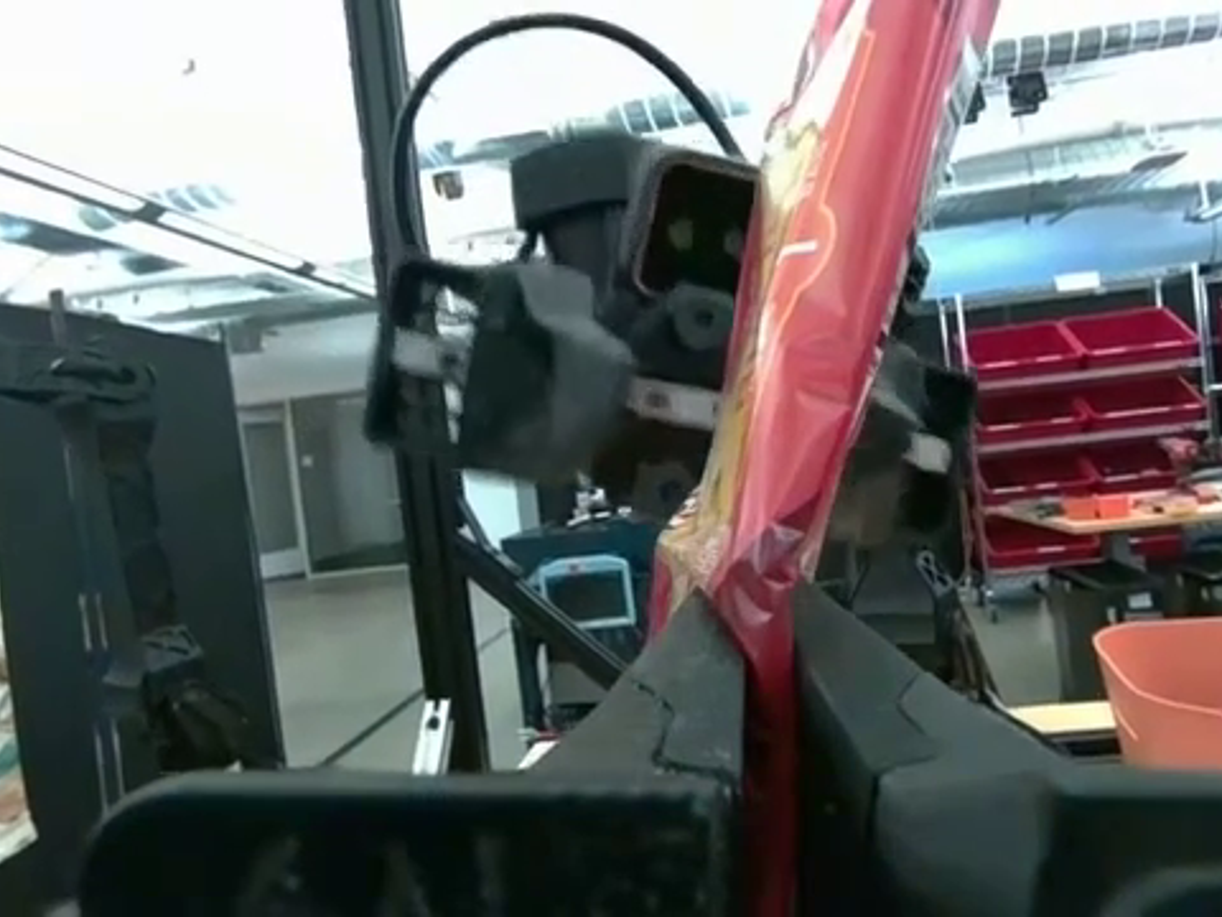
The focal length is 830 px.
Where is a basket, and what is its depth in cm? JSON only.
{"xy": [1141, 334], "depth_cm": 385.2}
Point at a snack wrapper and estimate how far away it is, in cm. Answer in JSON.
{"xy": [864, 126], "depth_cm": 8.6}
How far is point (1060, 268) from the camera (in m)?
4.16
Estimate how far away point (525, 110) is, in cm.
380.8
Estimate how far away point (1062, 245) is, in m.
4.21
